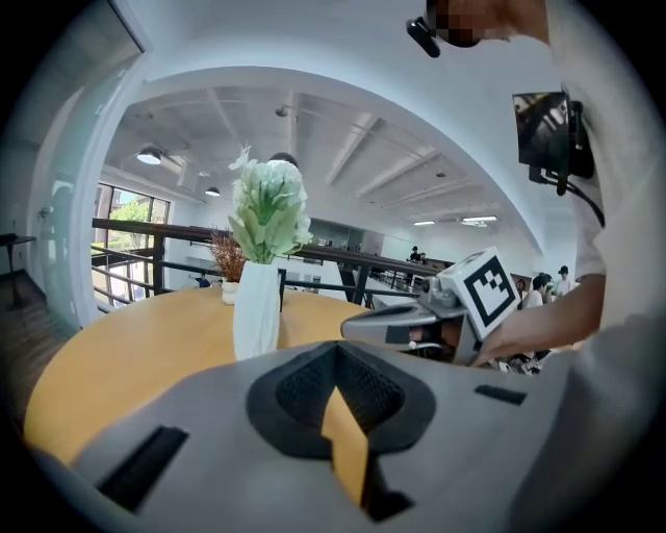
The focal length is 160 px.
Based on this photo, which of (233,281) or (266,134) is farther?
(266,134)

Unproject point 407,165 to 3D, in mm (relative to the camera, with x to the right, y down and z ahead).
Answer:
(1838, -2487, 3273)

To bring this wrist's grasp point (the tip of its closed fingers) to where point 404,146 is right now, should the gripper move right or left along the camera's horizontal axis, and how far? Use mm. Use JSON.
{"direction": "right", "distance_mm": 1502}

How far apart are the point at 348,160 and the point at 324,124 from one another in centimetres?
147.5

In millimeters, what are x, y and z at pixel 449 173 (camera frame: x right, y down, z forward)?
(2828, -2253, 2982)

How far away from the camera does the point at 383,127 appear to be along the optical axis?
2312 millimetres

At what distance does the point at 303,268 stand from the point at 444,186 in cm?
576.7

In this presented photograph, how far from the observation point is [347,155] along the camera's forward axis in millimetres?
3616

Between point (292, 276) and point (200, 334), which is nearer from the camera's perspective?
point (200, 334)

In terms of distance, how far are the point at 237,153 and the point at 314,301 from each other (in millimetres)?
5301

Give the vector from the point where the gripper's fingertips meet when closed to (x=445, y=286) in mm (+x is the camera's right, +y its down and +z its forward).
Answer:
(116, -30, 40)

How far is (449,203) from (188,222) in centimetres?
941.6

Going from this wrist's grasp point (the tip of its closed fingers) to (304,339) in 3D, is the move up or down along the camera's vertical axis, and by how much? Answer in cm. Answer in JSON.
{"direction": "down", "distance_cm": 13.1}

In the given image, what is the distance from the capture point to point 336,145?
343.4cm

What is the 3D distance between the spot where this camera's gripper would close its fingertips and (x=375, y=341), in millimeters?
64

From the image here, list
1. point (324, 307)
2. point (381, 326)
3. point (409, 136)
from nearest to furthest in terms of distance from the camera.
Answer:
point (381, 326) → point (324, 307) → point (409, 136)

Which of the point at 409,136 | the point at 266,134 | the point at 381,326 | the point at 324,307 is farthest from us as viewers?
the point at 266,134

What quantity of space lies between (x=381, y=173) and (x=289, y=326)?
5.210 meters

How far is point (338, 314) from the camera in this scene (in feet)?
1.864

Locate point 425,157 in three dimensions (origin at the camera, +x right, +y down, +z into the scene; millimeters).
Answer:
(1949, -2286, 2653)

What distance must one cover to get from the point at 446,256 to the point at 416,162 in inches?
162.91

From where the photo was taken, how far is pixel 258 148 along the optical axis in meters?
3.535

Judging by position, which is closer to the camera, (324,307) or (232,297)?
(232,297)

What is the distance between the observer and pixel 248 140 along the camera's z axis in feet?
10.231

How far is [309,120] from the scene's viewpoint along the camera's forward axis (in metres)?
2.588

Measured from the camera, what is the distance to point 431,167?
3034 mm

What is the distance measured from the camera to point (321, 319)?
1.658 feet
